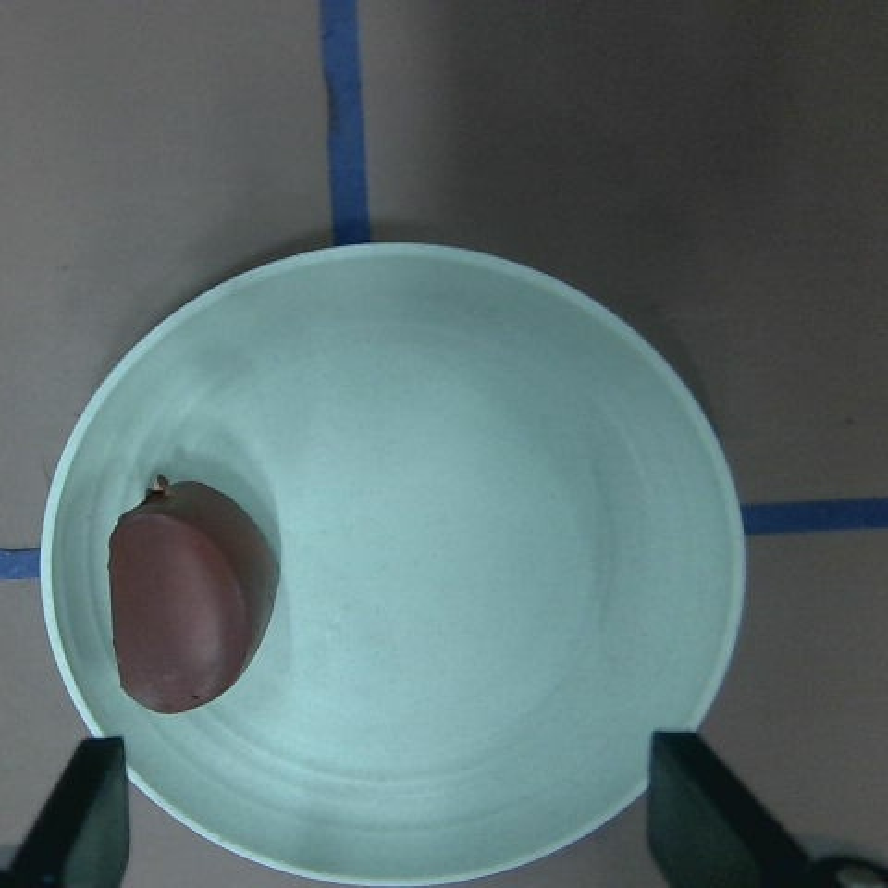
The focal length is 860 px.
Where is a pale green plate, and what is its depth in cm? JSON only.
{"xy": [489, 491], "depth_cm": 25.7}
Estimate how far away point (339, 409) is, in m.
0.252
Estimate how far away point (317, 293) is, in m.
0.231
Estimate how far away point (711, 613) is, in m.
0.246
